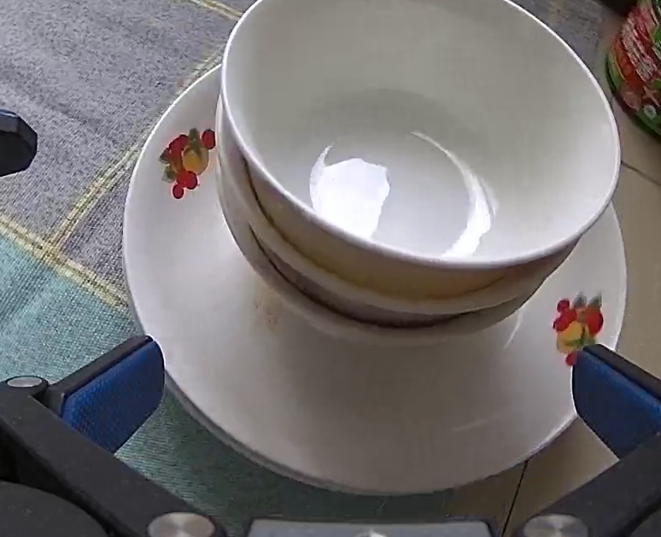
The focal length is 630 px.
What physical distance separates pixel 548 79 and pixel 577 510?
0.493 ft

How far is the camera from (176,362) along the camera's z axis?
0.619ft

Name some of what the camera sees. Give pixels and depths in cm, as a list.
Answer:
- bowls (418, 143): 20.2 cm

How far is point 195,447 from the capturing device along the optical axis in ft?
0.716

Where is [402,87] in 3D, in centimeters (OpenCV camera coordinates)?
(2.3, -5.9, 20.1)

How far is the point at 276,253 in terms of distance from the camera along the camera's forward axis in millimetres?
152

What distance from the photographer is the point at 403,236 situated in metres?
0.185

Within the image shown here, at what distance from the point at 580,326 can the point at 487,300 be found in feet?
0.301

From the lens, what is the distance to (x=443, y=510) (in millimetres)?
224

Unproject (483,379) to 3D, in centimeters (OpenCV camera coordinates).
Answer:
(5.4, 4.0, 22.1)

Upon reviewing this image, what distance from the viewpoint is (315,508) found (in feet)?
0.709

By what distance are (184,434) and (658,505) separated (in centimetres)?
18.4

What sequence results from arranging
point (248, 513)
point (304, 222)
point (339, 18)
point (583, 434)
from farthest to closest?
point (583, 434) → point (248, 513) → point (339, 18) → point (304, 222)

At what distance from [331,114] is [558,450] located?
0.529 ft

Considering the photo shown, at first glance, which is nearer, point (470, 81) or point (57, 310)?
point (470, 81)

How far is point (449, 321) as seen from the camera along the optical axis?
15.8 cm

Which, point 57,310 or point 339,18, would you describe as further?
point 57,310

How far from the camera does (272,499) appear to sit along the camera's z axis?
0.705 ft
